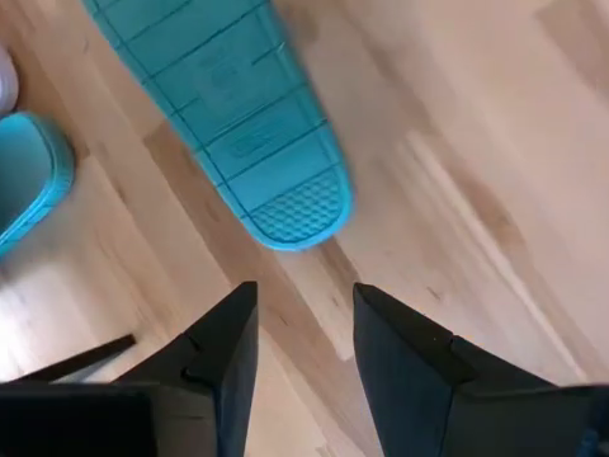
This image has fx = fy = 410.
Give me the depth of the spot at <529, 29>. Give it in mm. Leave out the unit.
273
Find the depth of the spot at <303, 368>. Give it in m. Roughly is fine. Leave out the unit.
0.31
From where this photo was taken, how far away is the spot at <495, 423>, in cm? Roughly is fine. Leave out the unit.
5
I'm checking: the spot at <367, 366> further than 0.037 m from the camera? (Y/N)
Y
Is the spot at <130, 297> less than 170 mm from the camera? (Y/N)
N
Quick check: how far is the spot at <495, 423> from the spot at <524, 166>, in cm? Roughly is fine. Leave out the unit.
26
